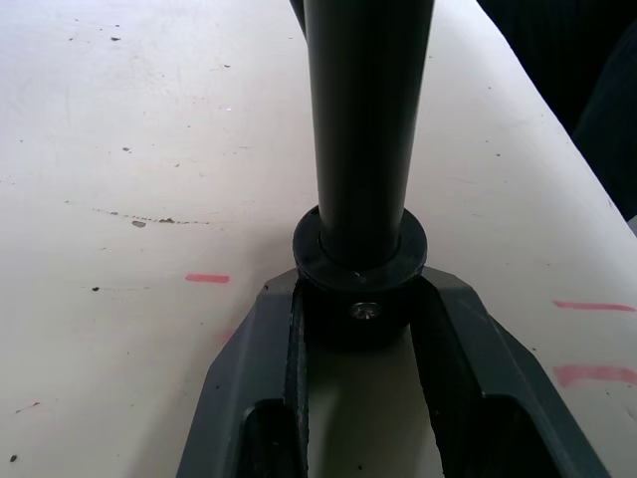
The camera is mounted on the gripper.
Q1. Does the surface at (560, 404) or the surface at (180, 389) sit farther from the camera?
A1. the surface at (180, 389)

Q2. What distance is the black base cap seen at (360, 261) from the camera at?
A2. 7.6 centimetres

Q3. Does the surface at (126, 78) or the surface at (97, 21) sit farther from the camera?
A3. the surface at (97, 21)

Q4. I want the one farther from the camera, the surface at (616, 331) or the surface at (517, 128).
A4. the surface at (517, 128)

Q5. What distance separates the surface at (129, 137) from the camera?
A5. 14.6 centimetres

